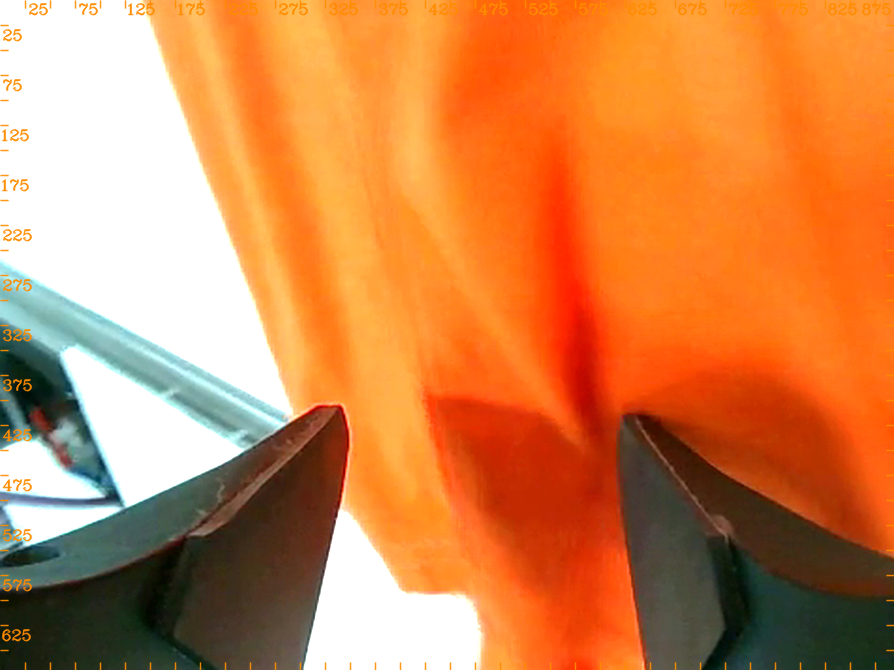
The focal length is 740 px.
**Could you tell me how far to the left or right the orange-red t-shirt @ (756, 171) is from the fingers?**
right 4.3 cm

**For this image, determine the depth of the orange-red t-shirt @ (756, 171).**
about 10.9 cm

